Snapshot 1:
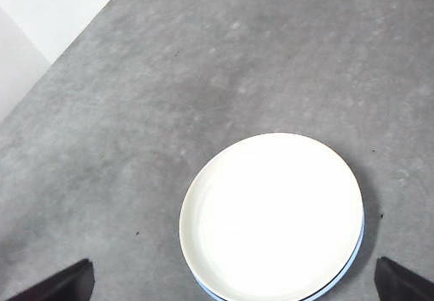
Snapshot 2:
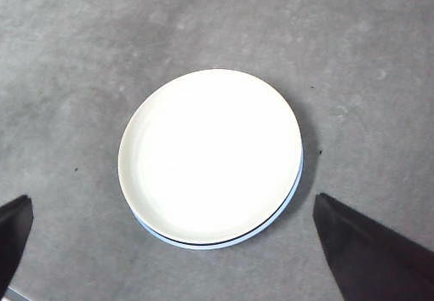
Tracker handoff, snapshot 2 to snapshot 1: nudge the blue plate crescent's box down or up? down
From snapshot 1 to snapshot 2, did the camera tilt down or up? down
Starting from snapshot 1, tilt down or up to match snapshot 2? down
